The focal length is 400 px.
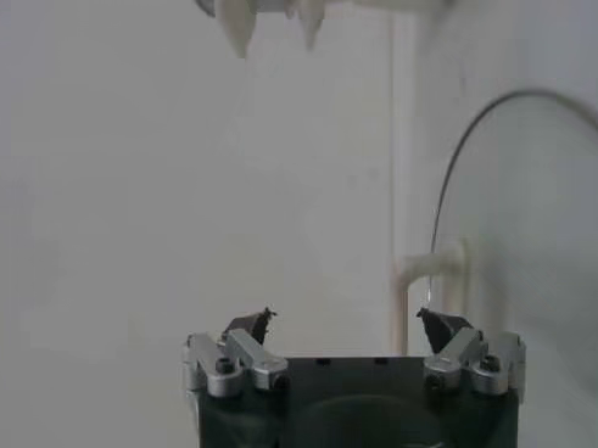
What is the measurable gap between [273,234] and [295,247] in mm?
39

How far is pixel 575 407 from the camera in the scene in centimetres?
18.3

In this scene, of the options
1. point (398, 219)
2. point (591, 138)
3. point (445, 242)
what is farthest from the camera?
point (398, 219)

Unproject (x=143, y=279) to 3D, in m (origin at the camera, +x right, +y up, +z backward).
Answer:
(-0.227, -0.081, -0.599)

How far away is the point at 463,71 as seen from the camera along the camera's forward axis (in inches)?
12.82

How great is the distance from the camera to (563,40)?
19.1 cm

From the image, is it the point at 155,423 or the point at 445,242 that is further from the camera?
the point at 155,423

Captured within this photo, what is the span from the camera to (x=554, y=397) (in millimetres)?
199

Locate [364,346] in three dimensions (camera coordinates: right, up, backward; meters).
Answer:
(0.102, -0.189, -0.612)

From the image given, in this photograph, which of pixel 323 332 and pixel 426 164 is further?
pixel 323 332

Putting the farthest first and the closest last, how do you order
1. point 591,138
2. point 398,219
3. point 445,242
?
point 398,219, point 445,242, point 591,138

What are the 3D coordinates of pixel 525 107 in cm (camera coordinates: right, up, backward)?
(13.4, 6.8, -22.7)

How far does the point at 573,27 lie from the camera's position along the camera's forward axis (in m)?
0.183

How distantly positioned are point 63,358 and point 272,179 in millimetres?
394

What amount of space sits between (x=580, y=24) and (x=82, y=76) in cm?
63.4

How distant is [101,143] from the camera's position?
0.603 metres

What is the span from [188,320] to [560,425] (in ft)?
1.667

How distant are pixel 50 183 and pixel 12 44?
8.26 inches

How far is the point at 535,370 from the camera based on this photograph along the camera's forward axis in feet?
0.714

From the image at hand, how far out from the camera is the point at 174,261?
604 mm

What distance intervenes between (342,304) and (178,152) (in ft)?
1.107

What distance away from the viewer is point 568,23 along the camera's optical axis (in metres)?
0.186

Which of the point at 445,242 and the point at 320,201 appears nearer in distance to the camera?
the point at 445,242
